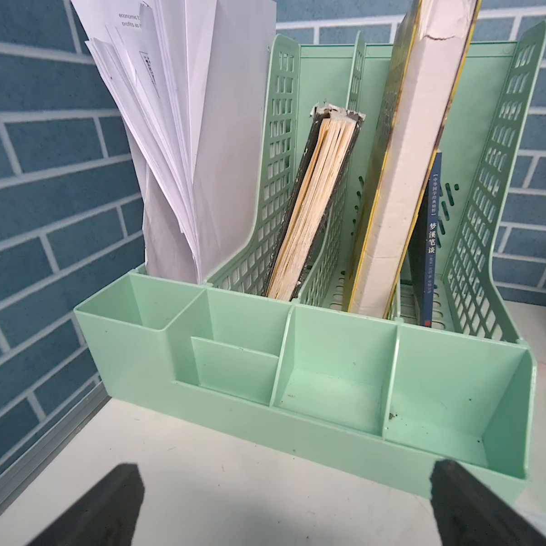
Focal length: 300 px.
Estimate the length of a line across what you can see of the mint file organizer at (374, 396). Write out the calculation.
True size ~ 43.0 cm
Opposite edges: (301, 456), (316, 45)
Size in the image = sqrt((316 - 301)**2 + (456 - 45)**2) = 411 px
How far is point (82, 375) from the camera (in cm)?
34.6
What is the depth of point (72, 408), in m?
0.339
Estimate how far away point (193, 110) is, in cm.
23.4
